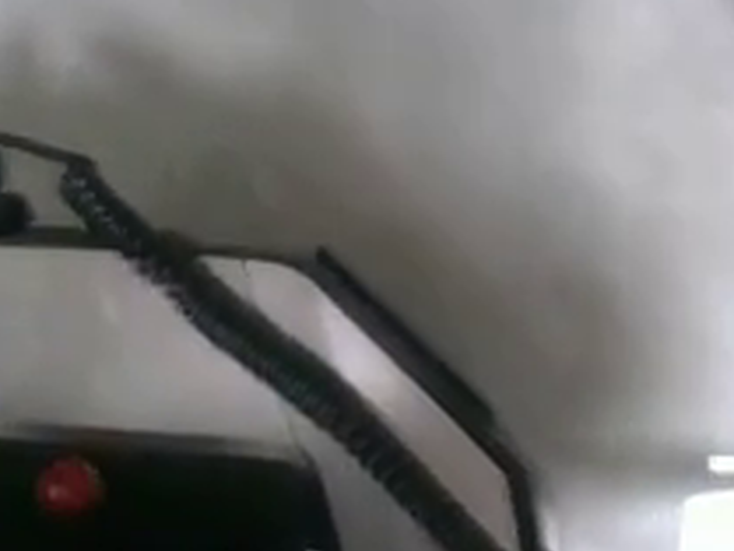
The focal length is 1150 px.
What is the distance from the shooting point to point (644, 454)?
0.785 m

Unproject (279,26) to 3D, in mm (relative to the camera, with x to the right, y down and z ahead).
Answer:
(-59, -166, 791)

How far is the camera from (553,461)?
792 millimetres

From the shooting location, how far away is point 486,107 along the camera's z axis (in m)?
0.771

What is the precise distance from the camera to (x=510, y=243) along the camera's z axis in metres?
0.779

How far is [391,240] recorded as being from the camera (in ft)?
2.593

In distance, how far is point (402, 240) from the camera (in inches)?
31.08

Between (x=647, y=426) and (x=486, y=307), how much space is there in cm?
13.7

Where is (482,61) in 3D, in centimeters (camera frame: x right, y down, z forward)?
(7.5, -13.8, 76.9)

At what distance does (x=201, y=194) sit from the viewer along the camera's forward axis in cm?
80.8

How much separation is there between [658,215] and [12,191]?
45.0cm

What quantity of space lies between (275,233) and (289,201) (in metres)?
0.024

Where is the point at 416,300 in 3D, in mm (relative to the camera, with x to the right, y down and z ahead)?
(33, 18, 791)

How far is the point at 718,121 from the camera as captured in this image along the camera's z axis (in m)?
0.746

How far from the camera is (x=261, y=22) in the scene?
0.793 metres

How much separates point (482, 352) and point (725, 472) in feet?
0.599

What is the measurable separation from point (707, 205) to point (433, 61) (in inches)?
7.92
